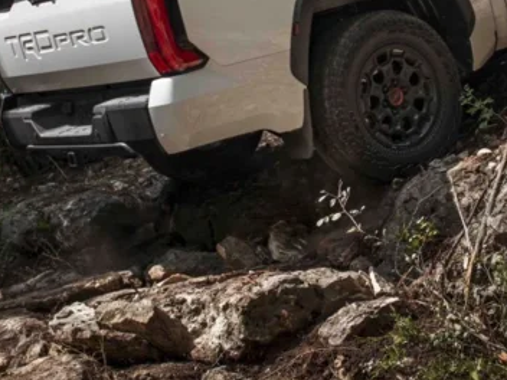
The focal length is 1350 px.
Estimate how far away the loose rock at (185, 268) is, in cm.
623.4
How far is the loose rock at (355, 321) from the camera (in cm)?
474.6
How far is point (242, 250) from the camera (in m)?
6.17
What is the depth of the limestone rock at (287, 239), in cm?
626.2
